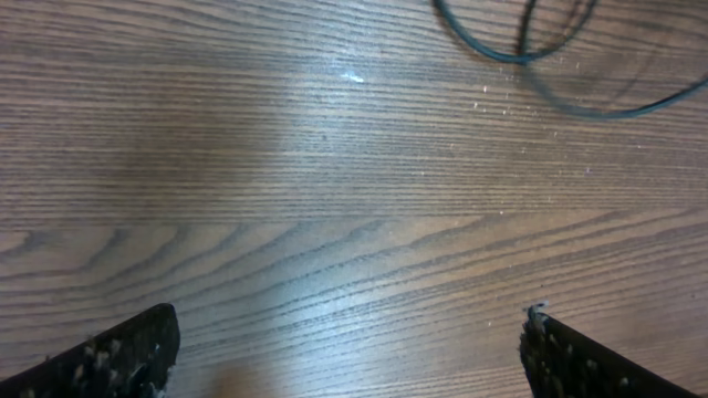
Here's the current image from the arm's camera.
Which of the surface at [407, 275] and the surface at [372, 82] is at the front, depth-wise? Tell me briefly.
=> The surface at [372, 82] is in front.
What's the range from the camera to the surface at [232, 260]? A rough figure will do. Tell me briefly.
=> That's 8 inches.
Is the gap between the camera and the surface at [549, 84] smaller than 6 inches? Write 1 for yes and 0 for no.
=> 0
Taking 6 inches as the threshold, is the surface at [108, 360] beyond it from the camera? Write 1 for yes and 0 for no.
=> 0
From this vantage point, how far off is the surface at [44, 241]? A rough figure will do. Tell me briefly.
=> It's 7 inches away.
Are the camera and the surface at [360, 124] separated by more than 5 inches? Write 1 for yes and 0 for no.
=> 1
